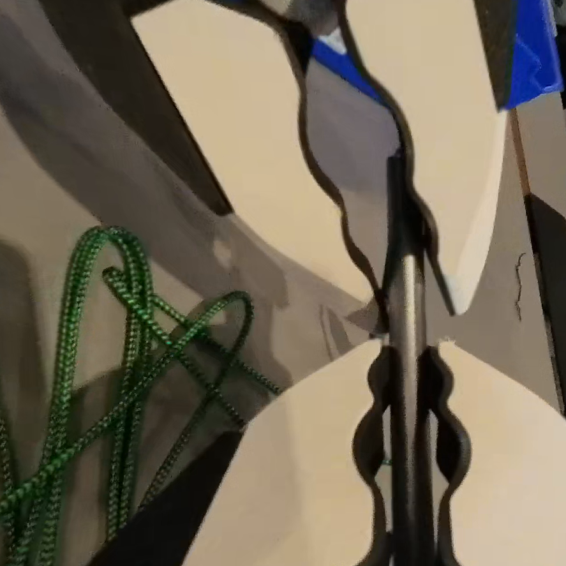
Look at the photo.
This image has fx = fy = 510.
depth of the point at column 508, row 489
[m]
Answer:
about 0.07 meters
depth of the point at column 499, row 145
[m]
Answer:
about 0.12 meters
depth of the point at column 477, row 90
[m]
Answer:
about 0.12 meters
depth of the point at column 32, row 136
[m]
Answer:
about 0.23 meters
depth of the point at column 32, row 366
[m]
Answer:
about 0.20 meters
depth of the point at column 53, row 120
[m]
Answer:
about 0.24 meters
